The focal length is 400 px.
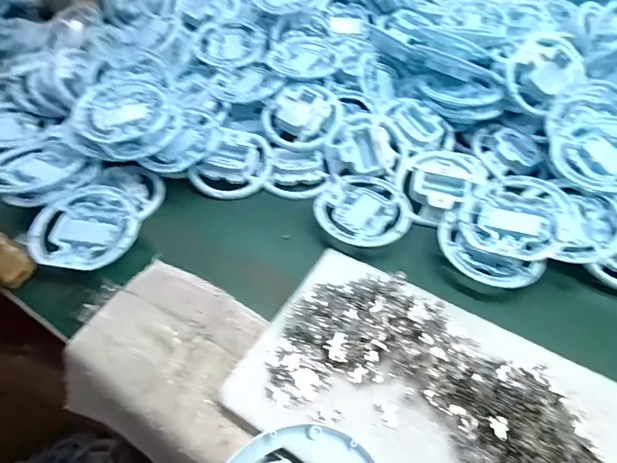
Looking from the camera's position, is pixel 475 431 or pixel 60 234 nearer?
pixel 475 431

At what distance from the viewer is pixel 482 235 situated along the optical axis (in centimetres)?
43.1

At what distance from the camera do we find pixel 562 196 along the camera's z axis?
424mm

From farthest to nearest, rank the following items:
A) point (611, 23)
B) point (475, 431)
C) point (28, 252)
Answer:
point (611, 23) → point (28, 252) → point (475, 431)

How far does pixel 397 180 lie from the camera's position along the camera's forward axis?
1.602ft

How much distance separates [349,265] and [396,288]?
5.1 centimetres

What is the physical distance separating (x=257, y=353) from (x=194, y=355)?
0.185ft

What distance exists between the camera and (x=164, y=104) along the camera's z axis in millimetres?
507

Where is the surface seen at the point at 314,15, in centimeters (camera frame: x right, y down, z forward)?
(1.0, -34.6, 64.4)

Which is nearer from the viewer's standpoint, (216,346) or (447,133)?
(216,346)

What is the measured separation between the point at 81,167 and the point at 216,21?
328mm

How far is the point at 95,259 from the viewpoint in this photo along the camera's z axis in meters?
0.412

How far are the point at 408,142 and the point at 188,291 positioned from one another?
0.322 m

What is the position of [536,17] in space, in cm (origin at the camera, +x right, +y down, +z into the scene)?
(36.7, -34.5, 64.5)

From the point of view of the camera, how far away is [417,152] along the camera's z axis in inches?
20.03

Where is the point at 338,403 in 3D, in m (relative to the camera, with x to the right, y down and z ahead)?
(0.024, 0.139, 0.326)

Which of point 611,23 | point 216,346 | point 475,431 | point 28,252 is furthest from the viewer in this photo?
point 611,23

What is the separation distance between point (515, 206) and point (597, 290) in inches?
4.90

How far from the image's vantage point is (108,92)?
511 millimetres

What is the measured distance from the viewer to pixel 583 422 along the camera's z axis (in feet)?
1.059

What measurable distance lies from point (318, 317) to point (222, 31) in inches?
19.51

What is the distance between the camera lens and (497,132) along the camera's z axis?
53.9cm

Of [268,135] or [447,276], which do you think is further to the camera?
[268,135]
